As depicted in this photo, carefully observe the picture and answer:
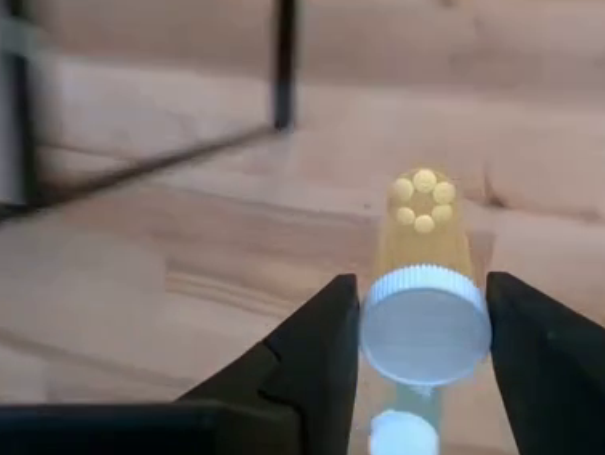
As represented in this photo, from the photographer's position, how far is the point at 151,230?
0.293 meters

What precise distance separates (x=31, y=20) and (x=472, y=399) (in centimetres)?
29.6

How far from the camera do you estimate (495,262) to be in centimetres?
23.3

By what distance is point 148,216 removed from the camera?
291mm

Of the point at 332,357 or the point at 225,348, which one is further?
the point at 225,348

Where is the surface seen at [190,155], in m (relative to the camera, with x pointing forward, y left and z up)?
(0.272, 0.055, 0.037)

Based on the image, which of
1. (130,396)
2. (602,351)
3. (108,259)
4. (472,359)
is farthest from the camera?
(130,396)

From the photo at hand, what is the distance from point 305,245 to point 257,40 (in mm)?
100

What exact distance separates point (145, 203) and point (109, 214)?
0.024 metres

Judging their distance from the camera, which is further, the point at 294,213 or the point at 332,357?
the point at 294,213

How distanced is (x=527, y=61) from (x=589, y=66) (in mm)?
25

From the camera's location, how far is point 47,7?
276 millimetres

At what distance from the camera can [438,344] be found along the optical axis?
100mm

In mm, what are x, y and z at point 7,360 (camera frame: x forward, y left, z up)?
(358, 182, -83)

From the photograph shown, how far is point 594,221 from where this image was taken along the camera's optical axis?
0.211 metres

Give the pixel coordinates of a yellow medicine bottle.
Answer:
[421, 243]

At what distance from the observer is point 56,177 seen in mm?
304

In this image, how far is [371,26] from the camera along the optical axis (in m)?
0.223
